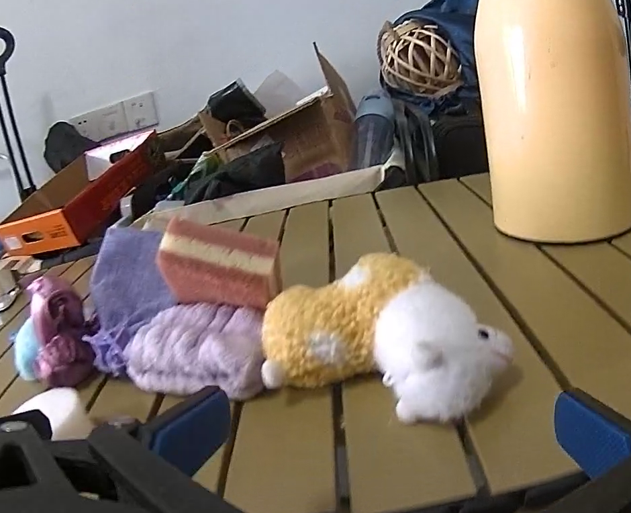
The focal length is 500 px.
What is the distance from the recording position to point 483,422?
0.222 meters

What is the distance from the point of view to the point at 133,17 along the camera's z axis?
1.134 metres

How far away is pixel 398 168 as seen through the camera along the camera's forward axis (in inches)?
28.79

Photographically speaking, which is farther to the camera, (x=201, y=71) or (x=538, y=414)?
(x=201, y=71)

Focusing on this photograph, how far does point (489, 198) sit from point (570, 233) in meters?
0.180

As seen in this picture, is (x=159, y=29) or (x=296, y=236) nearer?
(x=296, y=236)

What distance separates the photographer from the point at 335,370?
0.266 metres

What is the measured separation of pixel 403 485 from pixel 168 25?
123.9 cm

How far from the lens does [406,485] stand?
0.197 m

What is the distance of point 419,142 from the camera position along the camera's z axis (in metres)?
0.679

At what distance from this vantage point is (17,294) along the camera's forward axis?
2.100 feet

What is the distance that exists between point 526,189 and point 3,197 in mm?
1436

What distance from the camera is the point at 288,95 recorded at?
1077mm

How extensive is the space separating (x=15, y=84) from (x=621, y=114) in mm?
1452

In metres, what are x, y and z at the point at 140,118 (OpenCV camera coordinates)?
(-0.469, -0.359, 1.226)

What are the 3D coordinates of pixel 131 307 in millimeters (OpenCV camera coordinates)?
(-139, 36, 356)

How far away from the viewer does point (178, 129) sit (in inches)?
44.72

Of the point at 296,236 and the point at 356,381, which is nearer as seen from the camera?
the point at 356,381

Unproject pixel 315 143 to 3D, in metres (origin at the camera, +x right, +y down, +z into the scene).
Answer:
(-0.003, -0.192, 0.835)

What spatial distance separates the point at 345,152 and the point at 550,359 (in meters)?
0.638

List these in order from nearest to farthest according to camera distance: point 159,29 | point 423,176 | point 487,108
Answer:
1. point 487,108
2. point 423,176
3. point 159,29

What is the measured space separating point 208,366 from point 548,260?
0.270 meters

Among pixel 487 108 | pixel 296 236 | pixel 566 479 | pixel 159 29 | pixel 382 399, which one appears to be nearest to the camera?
pixel 566 479
